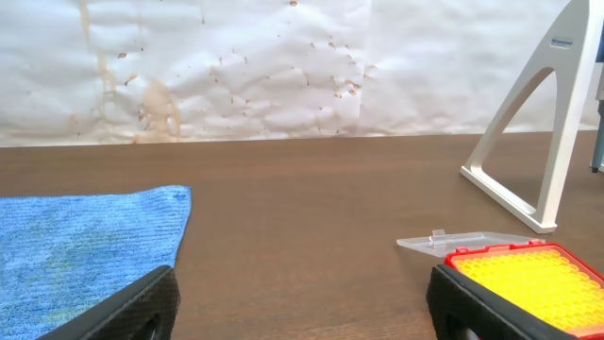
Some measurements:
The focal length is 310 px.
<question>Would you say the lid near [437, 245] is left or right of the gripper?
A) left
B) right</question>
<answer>B)</answer>
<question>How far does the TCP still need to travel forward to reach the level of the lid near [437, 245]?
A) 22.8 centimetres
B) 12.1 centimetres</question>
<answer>A)</answer>
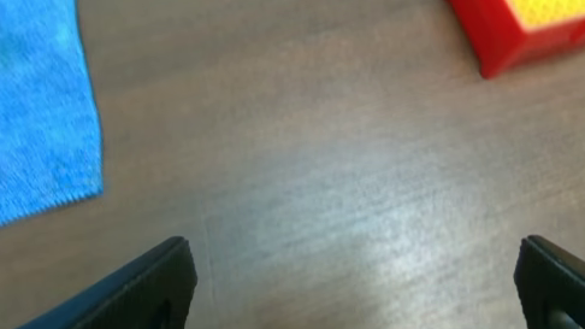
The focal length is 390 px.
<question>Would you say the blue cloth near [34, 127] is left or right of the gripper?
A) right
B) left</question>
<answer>B)</answer>
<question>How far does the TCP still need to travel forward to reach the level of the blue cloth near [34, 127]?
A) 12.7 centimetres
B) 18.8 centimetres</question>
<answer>A)</answer>
